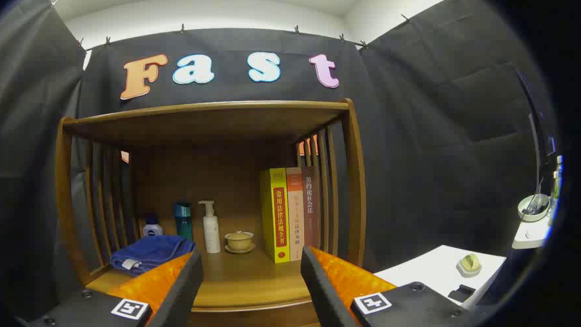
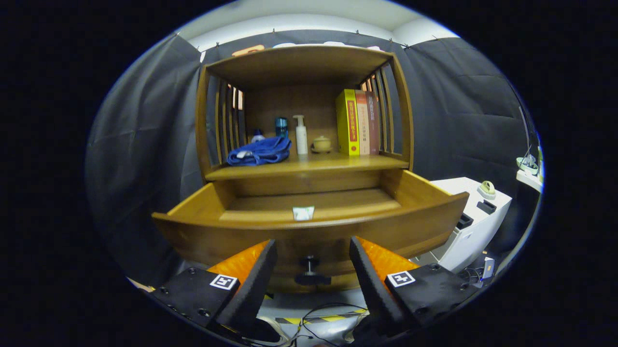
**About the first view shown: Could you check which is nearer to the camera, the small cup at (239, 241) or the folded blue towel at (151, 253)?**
the folded blue towel

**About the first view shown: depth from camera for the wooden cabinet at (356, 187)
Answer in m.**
around 0.364 m

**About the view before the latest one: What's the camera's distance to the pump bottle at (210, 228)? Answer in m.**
around 0.570 m

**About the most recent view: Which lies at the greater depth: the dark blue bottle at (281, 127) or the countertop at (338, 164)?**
the dark blue bottle

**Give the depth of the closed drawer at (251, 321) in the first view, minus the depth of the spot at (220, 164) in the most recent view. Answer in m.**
-0.162 m

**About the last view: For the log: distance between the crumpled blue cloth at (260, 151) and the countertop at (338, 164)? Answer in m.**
around 0.231 m

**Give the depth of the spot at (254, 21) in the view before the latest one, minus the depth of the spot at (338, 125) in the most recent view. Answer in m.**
0.771 m

